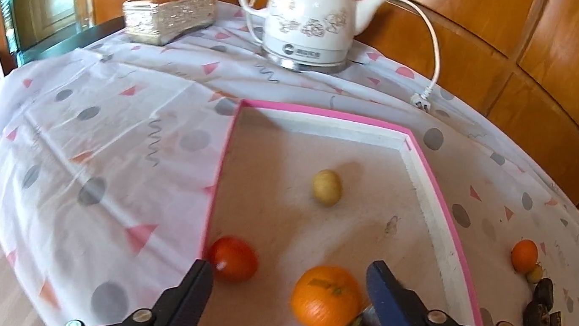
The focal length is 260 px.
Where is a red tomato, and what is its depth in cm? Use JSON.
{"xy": [234, 259], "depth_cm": 14.3}
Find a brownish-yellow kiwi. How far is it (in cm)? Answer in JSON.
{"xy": [327, 187], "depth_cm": 19.6}
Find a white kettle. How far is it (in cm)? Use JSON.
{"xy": [310, 26], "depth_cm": 31.4}
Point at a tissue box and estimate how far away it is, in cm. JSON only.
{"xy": [170, 12], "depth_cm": 35.4}
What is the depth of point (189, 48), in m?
0.369
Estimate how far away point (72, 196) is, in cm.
16.8
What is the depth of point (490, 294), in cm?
18.3
